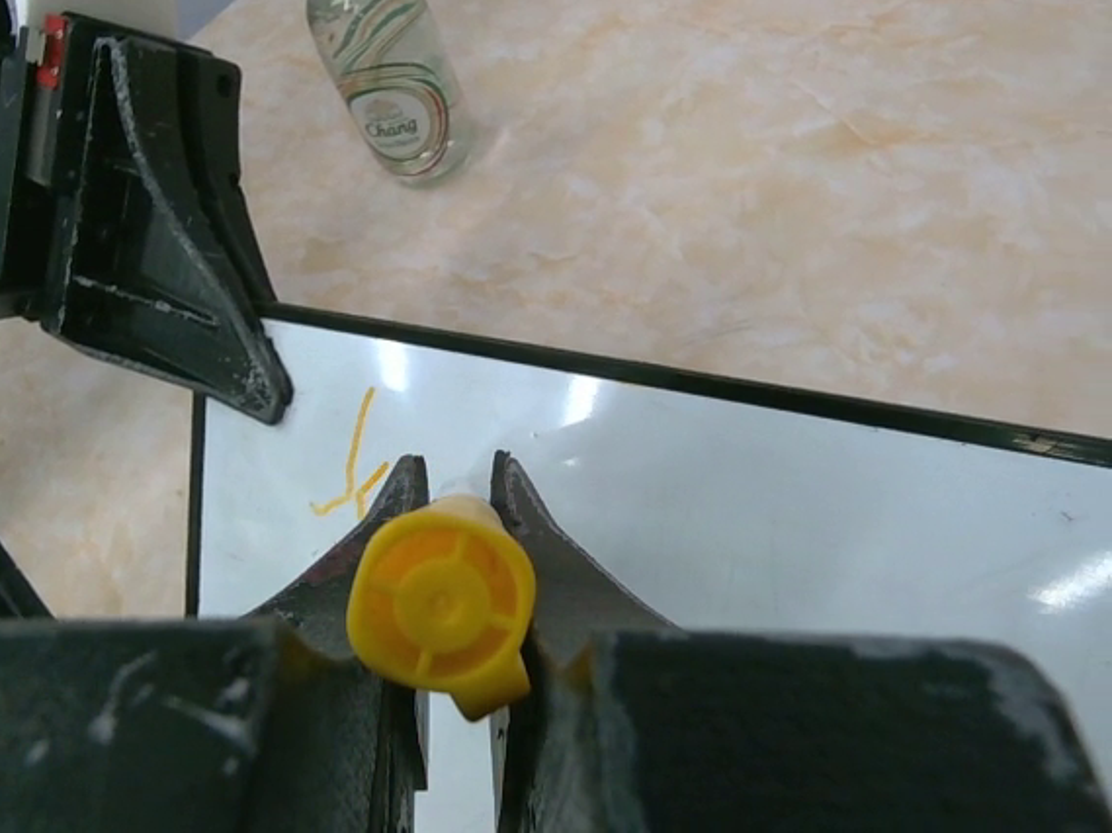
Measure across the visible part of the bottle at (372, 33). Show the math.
Physical size ~ 6.3 cm
Edges: (320, 56), (428, 10)
Size in pixels = sqrt((428 - 320)**2 + (56 - 10)**2) = 117 px
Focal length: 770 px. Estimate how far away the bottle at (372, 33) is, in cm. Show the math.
Depth = focal length * physical size / size in pixels = 770 * 6.3 / 117 = 41.5 cm
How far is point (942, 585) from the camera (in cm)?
16.7
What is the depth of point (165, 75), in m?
0.239
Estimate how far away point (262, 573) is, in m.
0.256
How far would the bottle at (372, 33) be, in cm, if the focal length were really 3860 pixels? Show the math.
Depth = focal length * physical size / size in pixels = 3860 * 6.3 / 117 = 207.8 cm
